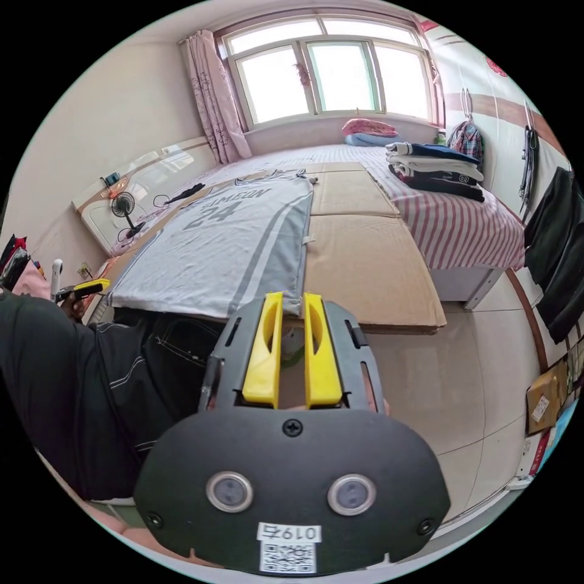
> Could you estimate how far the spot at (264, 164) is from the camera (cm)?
Its depth is about 155.8 cm.
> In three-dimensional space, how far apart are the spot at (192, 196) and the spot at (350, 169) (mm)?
It's about 1295 mm.
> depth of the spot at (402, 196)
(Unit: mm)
I'd estimate 527 mm.
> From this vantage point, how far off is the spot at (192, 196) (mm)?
The camera is 1200 mm from the spot at (192, 196).
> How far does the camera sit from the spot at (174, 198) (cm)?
It's about 147.4 cm away.
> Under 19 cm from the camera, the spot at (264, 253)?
no
